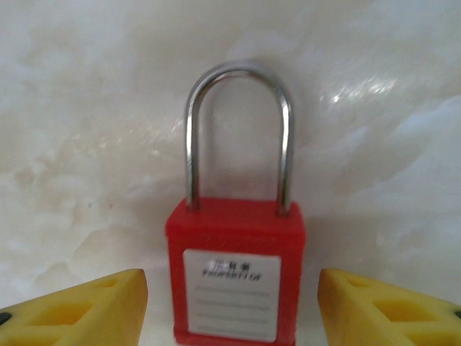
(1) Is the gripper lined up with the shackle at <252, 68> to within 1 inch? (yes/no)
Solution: no
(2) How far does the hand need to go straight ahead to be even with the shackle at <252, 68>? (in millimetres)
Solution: 15 millimetres more.
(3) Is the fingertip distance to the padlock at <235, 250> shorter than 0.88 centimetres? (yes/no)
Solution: no
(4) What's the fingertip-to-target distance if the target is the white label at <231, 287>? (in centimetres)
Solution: 1.2 centimetres in a straight line.
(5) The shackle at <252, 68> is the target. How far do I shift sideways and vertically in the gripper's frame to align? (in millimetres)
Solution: Move 5 millimetres right and 65 millimetres up.
